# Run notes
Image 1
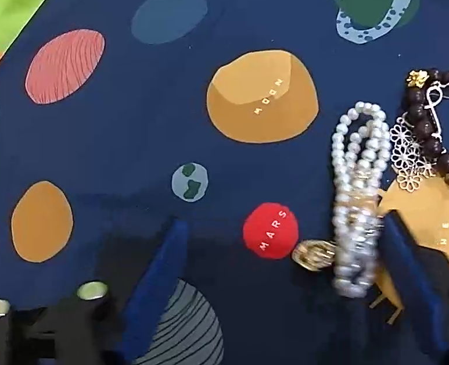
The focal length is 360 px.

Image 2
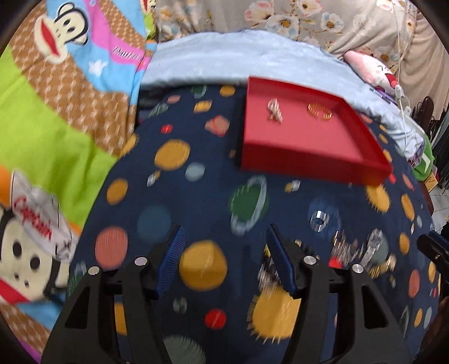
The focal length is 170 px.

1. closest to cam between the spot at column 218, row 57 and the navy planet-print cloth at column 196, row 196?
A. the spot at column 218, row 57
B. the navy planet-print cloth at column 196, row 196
B.
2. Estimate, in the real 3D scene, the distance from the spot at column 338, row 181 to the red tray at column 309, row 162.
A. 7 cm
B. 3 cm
A.
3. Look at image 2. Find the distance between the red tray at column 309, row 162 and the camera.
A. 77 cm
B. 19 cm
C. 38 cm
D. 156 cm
B.
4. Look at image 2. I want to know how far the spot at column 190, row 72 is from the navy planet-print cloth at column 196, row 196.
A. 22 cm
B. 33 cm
B.
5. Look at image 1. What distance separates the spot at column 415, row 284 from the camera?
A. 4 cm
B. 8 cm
B.
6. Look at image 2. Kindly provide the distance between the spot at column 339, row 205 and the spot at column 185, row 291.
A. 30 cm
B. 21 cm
B.
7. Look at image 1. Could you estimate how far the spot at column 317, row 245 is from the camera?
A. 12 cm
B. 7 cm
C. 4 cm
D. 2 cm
A.
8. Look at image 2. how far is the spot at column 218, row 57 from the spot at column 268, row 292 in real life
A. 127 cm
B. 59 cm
B.
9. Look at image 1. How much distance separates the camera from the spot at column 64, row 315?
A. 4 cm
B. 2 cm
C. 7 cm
C.
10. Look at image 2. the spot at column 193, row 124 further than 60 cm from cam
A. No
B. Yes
A.
